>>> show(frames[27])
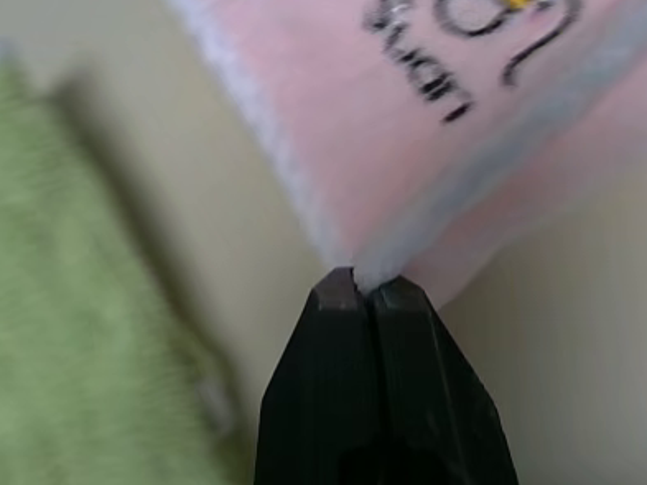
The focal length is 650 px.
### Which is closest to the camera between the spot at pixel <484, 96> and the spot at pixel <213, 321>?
spot at pixel <484, 96>

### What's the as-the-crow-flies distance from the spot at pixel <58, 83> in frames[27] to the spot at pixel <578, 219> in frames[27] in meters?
0.178

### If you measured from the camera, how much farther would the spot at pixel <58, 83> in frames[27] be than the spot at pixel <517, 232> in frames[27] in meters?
0.081

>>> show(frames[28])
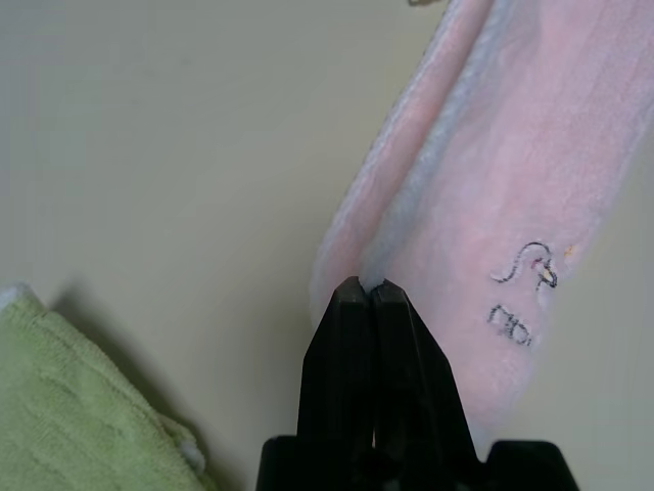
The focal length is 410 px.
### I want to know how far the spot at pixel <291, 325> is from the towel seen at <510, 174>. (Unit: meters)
0.123

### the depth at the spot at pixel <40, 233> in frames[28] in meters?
0.252

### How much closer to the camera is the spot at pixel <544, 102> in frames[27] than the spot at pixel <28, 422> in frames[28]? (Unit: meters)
0.025

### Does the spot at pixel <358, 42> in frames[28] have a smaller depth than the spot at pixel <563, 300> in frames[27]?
no

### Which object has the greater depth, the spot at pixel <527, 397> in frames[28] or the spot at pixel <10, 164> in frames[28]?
spot at pixel <10, 164> in frames[28]

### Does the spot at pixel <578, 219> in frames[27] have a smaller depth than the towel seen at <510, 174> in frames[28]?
yes

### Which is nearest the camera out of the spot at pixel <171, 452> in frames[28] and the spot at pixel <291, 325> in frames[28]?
spot at pixel <171, 452> in frames[28]

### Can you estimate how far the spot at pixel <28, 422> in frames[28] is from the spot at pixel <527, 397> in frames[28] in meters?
0.204

